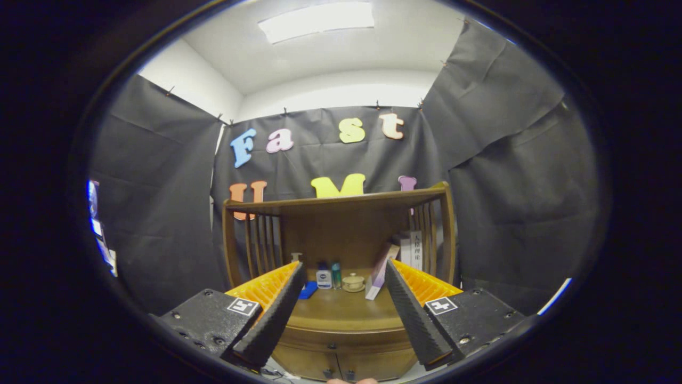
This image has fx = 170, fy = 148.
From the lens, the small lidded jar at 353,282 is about 556 millimeters away.
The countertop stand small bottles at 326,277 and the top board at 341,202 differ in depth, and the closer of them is the top board.
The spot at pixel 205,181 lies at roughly 951 millimeters from the camera.
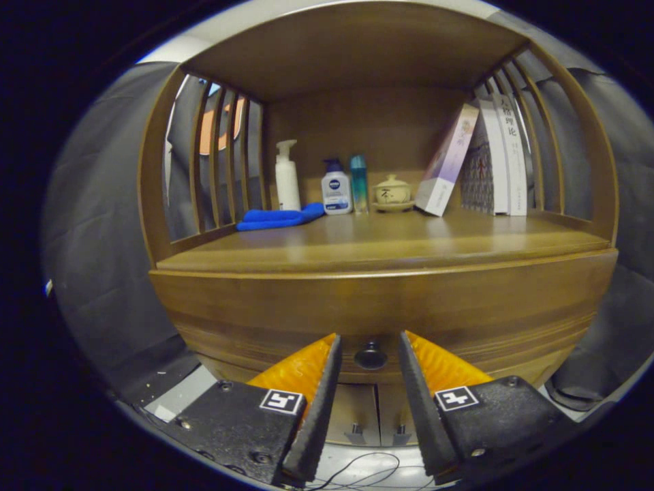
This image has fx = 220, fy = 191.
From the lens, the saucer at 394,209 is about 404 millimeters away.
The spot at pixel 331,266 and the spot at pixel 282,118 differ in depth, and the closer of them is the spot at pixel 331,266.
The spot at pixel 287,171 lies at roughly 431 millimeters from the camera.
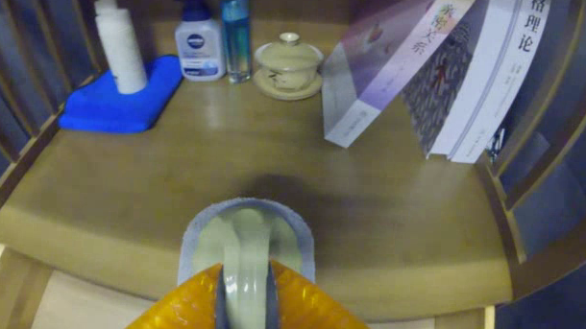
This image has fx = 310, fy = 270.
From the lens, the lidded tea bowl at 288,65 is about 337 millimeters away.
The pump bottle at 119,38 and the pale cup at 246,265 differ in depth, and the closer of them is the pale cup.
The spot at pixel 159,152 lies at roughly 309 millimeters from the camera.
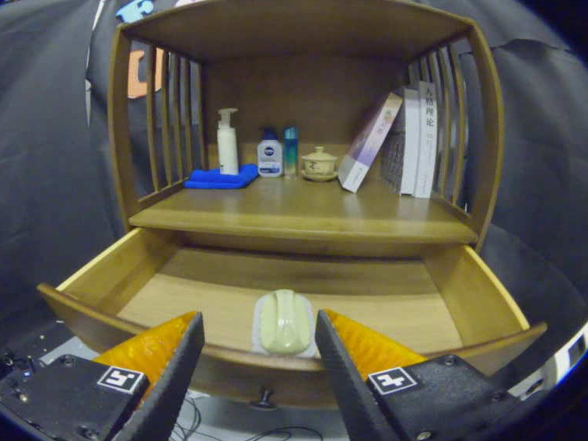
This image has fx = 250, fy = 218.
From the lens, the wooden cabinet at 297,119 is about 578 millimeters away.
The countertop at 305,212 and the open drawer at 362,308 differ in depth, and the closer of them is the open drawer.
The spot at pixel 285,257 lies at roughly 459 millimeters from the camera.
